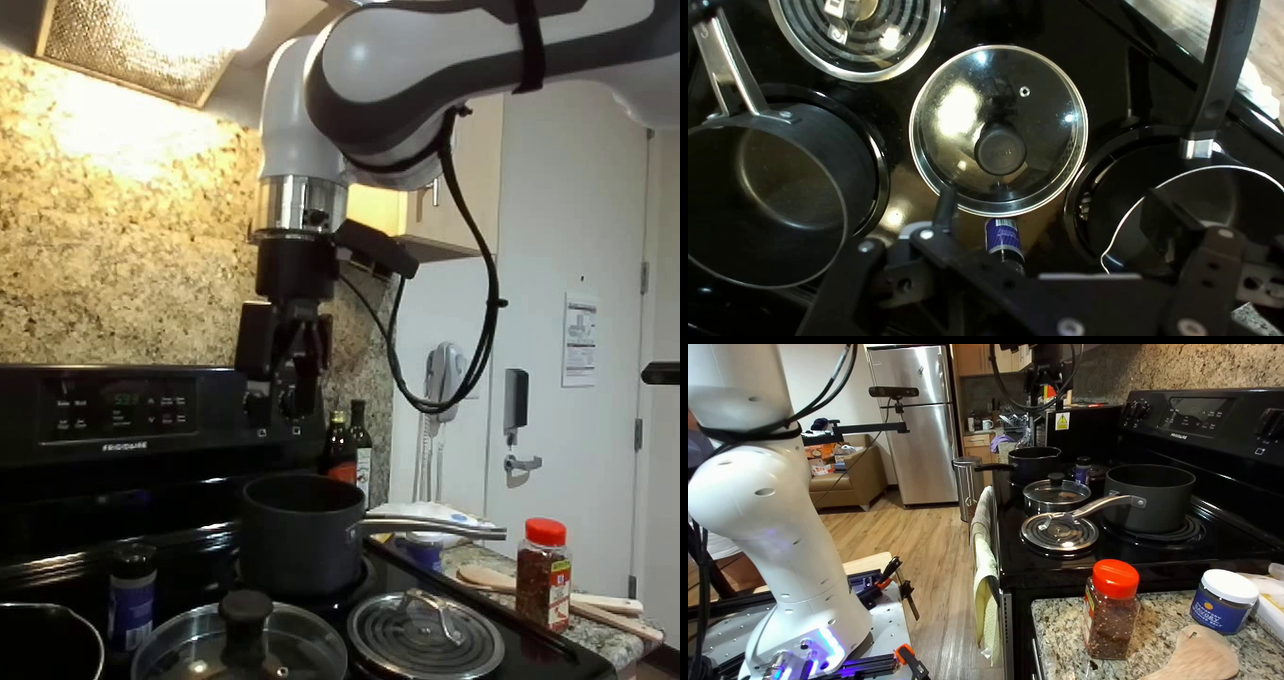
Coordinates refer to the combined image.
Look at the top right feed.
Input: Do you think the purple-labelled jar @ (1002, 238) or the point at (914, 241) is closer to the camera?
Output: The point at (914, 241)
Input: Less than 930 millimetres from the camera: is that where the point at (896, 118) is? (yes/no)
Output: Yes
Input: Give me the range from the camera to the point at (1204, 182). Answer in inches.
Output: About 16.5 inches
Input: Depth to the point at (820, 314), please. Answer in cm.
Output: About 7.8 centimetres
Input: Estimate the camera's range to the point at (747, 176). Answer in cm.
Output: About 41.9 centimetres
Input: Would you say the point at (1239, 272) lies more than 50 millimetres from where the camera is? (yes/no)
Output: Yes
